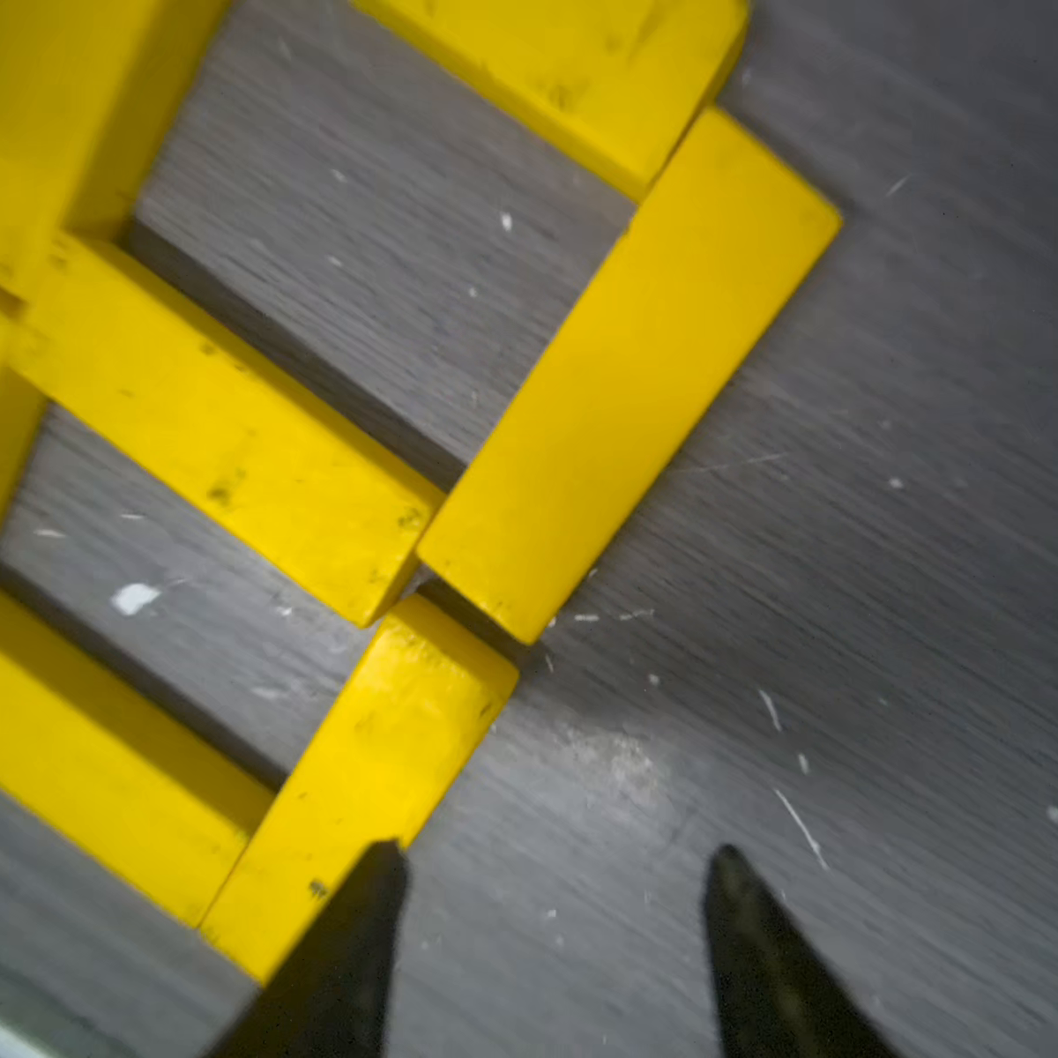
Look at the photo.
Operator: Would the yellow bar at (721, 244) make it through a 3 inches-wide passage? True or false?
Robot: true
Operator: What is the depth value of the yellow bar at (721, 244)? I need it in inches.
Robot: 3.8 inches
